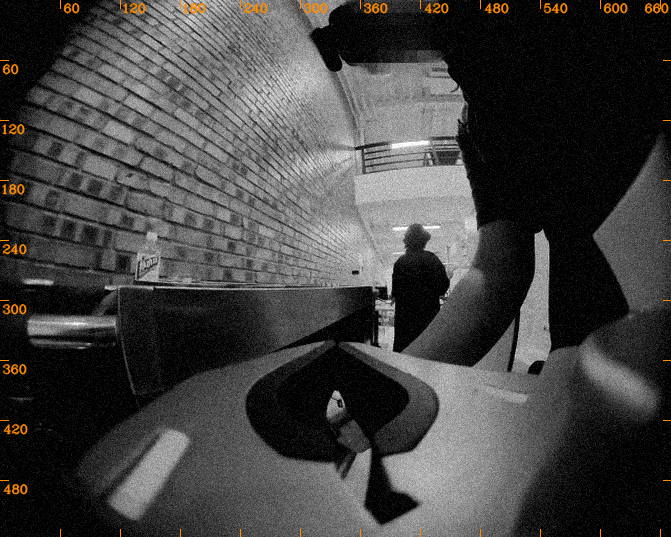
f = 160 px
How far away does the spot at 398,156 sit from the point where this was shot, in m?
Roughly 2.74 m.
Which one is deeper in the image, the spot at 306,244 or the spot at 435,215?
The spot at 435,215.
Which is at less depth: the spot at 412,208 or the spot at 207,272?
The spot at 207,272.
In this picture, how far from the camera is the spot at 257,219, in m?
Roughly 0.72 m.
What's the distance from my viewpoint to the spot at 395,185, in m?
Roughly 2.46 m.
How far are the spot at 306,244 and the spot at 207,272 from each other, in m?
Roughly 0.75 m.
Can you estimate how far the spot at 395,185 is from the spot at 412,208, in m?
Roughly 0.57 m.
